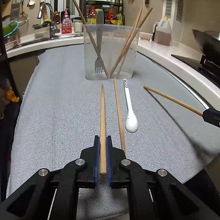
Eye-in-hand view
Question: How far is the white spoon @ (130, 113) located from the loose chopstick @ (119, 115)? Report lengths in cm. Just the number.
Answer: 2.0

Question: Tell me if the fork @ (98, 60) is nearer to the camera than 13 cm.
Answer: no

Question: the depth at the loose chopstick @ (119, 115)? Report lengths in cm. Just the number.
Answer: 22.3

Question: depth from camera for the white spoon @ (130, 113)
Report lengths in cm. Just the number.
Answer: 21.7

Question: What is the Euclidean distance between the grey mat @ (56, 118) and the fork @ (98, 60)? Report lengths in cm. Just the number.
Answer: 18.5

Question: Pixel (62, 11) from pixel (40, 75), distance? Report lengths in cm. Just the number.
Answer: 107.2

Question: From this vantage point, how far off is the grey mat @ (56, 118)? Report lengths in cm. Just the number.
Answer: 20.4

